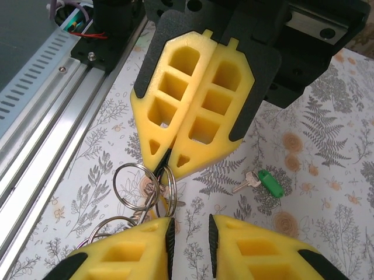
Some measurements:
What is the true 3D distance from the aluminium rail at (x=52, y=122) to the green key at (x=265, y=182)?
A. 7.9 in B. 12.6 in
B.
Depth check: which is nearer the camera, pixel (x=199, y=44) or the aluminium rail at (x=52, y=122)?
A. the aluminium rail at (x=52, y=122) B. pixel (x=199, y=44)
B.
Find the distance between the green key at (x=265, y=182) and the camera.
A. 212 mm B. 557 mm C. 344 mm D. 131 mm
C.
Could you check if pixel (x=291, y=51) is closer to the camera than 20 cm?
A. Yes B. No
A.
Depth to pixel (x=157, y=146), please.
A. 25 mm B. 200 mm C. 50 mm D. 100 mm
D.
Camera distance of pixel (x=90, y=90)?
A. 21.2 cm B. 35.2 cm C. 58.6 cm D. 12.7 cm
B.
